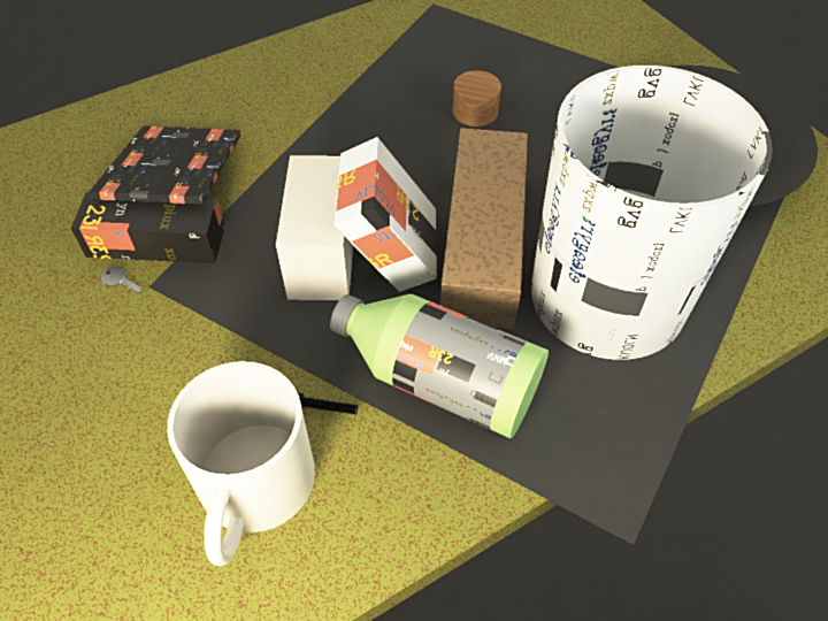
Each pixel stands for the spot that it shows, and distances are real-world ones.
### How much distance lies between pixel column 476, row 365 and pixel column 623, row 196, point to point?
14.7 centimeters

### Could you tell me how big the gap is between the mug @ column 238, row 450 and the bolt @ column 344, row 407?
1.4 centimeters

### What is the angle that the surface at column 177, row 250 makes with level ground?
90 degrees

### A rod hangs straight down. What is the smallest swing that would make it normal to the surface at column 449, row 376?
49 degrees

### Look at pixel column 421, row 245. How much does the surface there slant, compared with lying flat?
59 degrees

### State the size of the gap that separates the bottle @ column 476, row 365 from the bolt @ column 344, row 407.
2.4 centimeters

